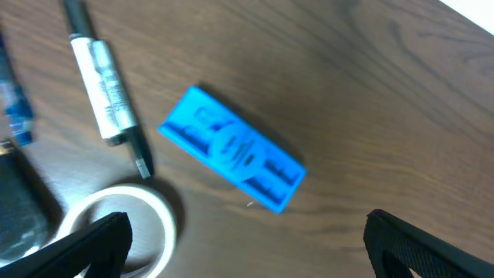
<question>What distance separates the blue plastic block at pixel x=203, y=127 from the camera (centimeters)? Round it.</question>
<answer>23 cm</answer>
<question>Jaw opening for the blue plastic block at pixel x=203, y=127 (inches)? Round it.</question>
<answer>2 in</answer>
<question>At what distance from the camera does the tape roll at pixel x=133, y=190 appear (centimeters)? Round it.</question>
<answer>22 cm</answer>
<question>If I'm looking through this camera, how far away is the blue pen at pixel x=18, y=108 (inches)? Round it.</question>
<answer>9 in</answer>
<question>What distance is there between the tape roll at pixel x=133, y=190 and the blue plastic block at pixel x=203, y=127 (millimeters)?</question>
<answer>82 mm</answer>
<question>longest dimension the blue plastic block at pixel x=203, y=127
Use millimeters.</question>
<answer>142 mm</answer>
